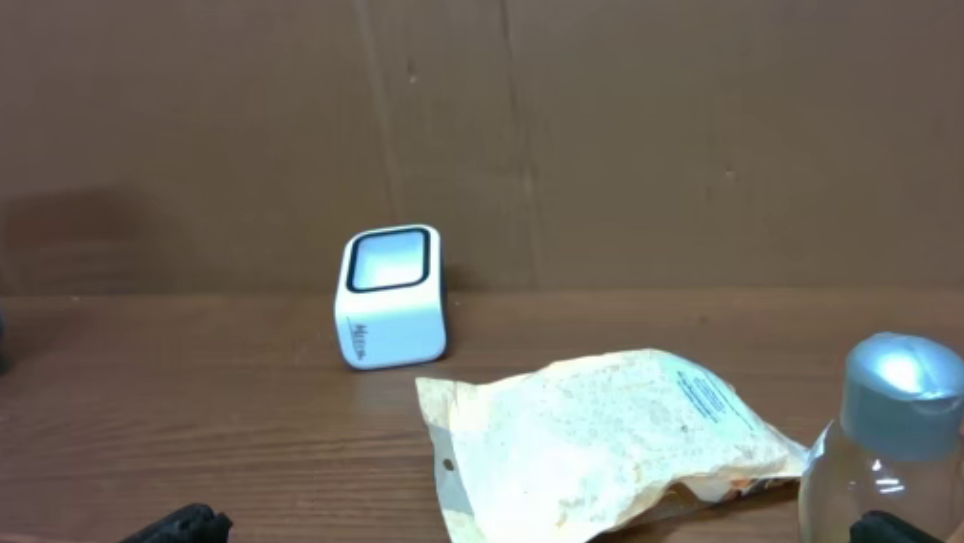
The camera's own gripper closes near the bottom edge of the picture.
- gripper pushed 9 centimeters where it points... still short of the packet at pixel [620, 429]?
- yes
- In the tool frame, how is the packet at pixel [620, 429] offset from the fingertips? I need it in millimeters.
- right 37 millimeters, down 133 millimeters, forward 219 millimeters
